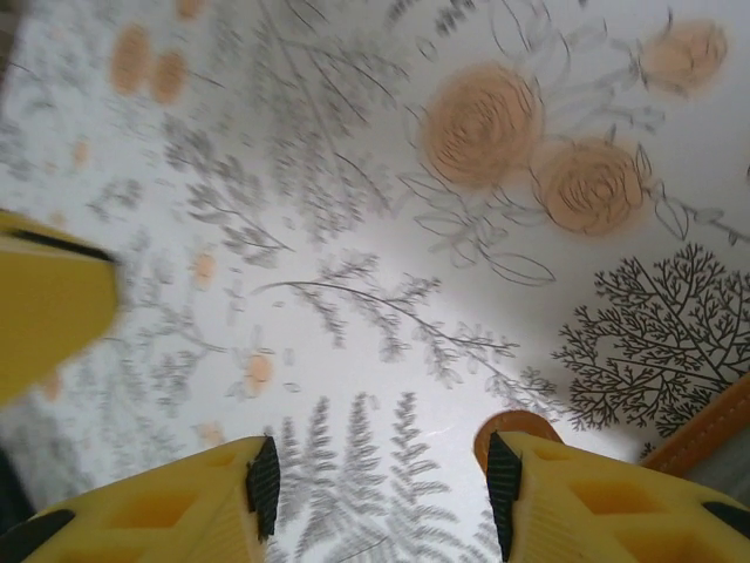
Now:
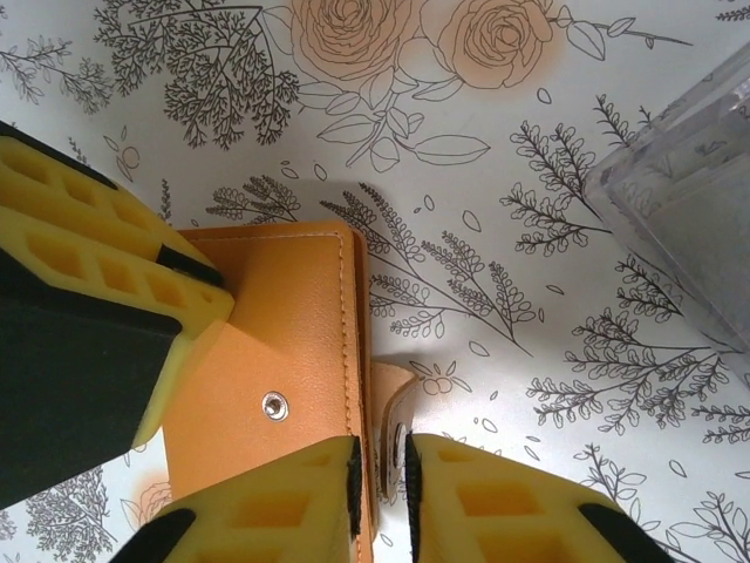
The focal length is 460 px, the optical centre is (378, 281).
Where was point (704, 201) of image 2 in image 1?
out of view
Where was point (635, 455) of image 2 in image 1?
out of view
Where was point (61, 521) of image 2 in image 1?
out of view
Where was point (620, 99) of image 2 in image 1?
out of view
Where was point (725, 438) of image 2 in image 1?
out of view
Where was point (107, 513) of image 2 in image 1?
out of view
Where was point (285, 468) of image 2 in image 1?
on the gripper
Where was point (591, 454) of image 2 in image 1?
out of view
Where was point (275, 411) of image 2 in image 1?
out of view
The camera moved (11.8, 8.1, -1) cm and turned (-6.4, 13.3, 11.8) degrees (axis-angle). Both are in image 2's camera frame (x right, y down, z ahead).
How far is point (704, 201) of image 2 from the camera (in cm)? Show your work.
Same point in image 1: out of view, so can't triangulate
Depth ~ 11.0 cm
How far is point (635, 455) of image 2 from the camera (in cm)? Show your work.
Same point in image 1: out of view, so can't triangulate
Depth ~ 12.5 cm
